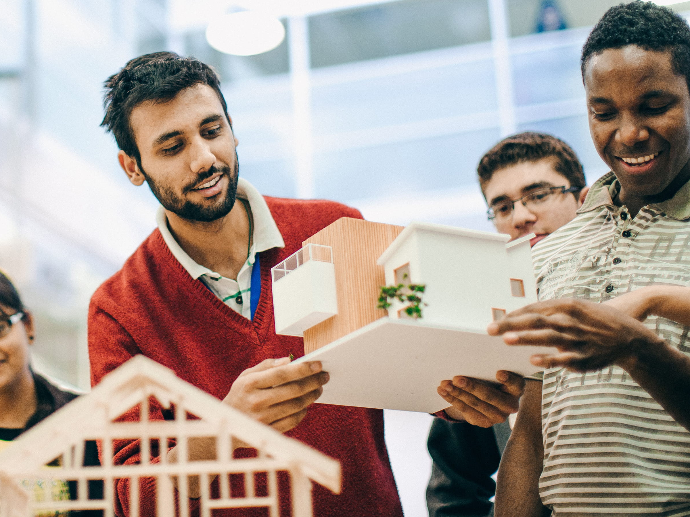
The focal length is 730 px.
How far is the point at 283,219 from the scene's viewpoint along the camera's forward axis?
3.18 metres

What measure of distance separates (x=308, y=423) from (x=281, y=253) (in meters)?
0.70

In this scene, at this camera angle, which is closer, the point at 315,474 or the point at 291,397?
the point at 315,474

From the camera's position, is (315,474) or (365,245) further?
(365,245)

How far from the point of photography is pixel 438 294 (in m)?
2.03

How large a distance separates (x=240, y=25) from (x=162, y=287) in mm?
9436

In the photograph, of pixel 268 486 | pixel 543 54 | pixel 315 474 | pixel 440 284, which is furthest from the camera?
pixel 543 54

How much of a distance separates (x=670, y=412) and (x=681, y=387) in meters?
0.09

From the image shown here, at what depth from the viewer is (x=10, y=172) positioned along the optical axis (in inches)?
303

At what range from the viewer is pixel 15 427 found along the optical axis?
12.0ft

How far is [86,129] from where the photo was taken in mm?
9787

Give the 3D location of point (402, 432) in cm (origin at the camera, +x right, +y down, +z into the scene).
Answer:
(74, 223, 937)

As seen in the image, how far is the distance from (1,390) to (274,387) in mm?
2108

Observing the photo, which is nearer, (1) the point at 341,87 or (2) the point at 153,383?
(2) the point at 153,383

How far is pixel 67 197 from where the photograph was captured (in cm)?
897

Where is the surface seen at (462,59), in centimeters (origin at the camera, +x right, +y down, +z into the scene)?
(186, -317, 1159)

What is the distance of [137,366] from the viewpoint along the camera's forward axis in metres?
1.58

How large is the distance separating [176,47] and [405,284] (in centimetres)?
1256

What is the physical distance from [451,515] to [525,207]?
1.45 m

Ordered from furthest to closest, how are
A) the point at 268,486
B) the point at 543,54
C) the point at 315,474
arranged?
the point at 543,54
the point at 268,486
the point at 315,474

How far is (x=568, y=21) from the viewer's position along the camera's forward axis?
438 inches

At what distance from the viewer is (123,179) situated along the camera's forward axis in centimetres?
1074

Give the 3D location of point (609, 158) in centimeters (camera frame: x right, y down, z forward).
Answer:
(84, -32, 230)
